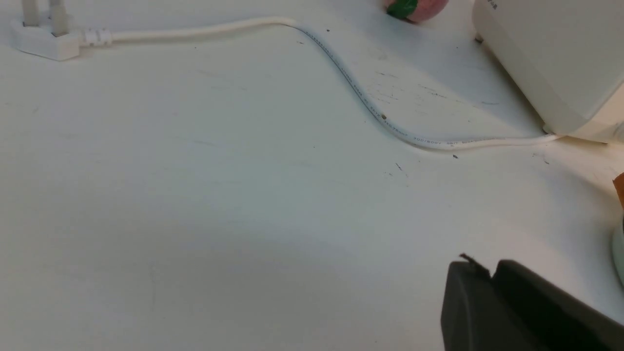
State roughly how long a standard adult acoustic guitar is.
About 1 metre
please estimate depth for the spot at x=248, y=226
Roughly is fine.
24 centimeters
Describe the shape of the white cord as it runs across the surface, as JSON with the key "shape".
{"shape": "long, thin and curvy"}
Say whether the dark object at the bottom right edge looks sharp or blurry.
Somewhat blurry
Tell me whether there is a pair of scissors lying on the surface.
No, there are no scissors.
